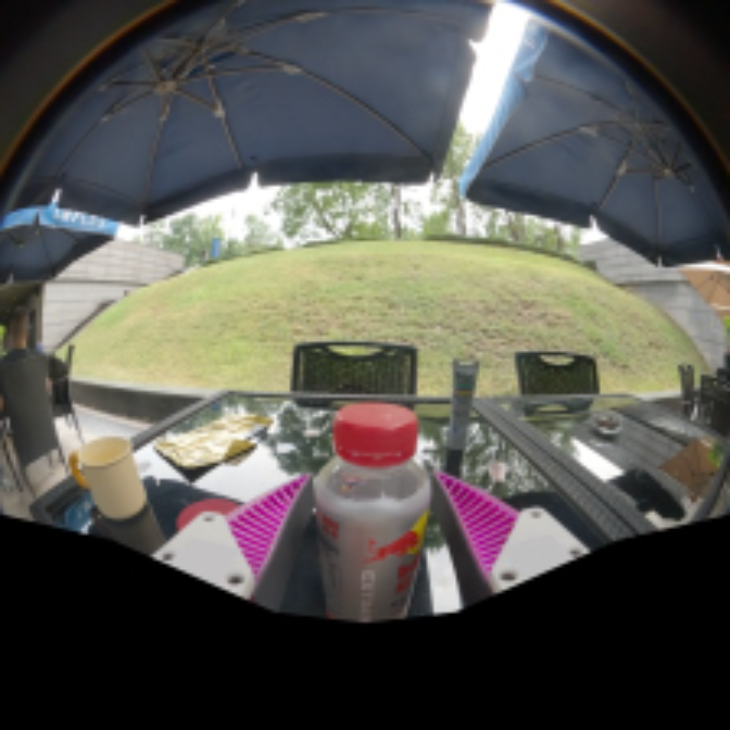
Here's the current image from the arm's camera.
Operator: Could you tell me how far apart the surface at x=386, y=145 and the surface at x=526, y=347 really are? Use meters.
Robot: Approximately 3.131 m
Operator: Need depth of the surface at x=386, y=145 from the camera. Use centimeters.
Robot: Approximately 143.1 cm
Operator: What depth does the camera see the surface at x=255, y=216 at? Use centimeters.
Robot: Approximately 443.0 cm
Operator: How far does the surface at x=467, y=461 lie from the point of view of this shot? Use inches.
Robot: Approximately 17.3 in
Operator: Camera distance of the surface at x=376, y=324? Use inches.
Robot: Approximately 145.3 in
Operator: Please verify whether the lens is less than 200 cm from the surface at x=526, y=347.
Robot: No
